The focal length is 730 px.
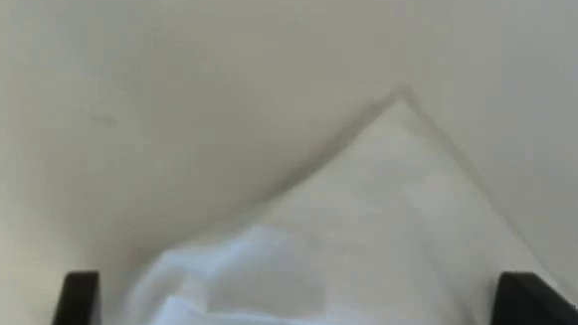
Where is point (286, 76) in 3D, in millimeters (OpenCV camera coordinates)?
(-1, -21, 182)

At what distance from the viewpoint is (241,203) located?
0.182m

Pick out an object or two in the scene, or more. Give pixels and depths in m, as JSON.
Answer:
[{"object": "napkin", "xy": [365, 286], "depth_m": 0.186}]

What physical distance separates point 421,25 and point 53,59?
3.51 inches

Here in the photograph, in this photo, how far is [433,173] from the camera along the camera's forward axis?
0.189 meters

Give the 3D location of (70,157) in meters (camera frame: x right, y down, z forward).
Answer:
(-0.054, -0.001, 0.174)

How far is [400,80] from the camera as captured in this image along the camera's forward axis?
0.187m

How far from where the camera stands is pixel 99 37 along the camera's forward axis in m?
0.174

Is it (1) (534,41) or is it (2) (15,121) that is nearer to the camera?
(2) (15,121)

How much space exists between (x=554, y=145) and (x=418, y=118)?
0.034m

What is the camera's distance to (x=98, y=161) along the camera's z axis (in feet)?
0.576

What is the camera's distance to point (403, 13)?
0.611 ft

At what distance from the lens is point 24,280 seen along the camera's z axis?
0.174m

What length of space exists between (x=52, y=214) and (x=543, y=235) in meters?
0.123

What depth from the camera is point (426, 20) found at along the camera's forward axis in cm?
18.7
